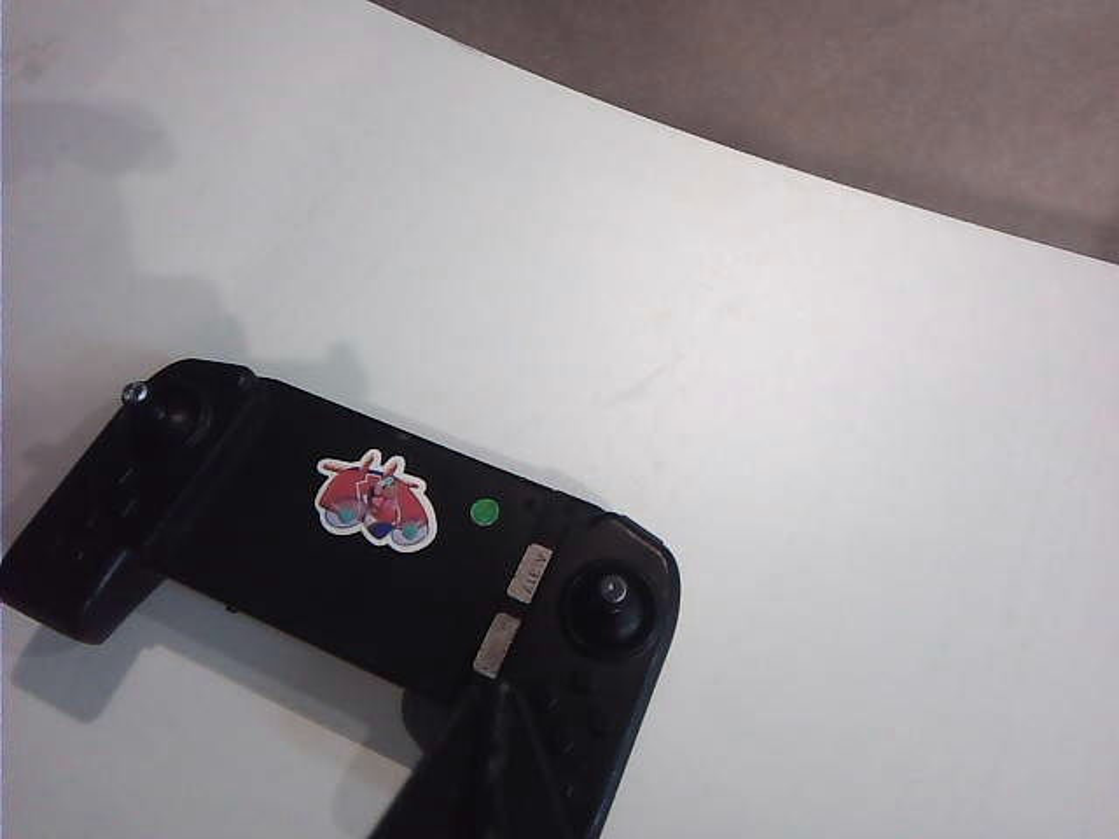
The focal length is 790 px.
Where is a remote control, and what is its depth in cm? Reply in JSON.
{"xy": [350, 523], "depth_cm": 26.7}
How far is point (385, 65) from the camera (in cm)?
38.5
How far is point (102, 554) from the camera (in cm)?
25.9
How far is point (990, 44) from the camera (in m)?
1.121
